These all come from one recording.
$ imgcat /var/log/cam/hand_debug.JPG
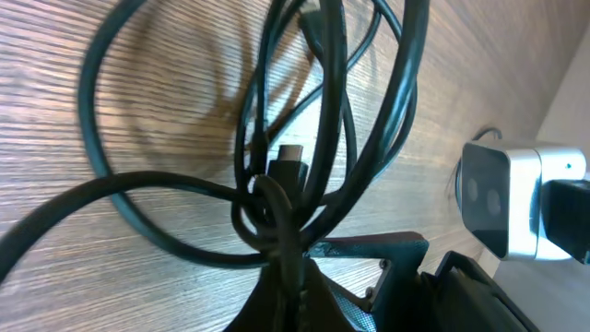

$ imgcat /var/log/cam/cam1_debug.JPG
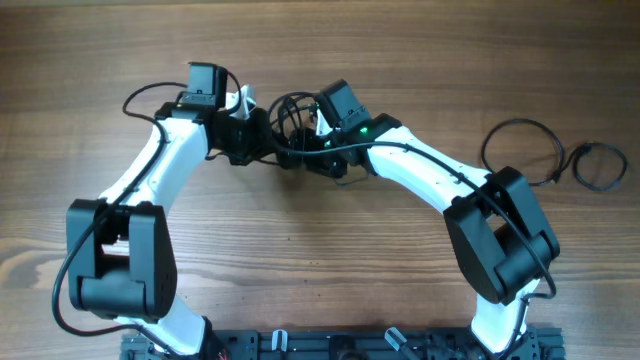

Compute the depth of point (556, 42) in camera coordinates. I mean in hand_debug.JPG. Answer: About 54.5 cm.
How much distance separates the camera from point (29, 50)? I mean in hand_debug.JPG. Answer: About 10.3 cm.
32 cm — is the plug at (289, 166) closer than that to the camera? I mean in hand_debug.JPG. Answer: Yes.
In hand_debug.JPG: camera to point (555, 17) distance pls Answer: About 48.9 cm.
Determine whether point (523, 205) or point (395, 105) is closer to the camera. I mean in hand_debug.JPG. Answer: Point (395, 105).
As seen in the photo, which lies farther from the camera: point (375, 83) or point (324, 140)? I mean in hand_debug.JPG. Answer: Point (375, 83).
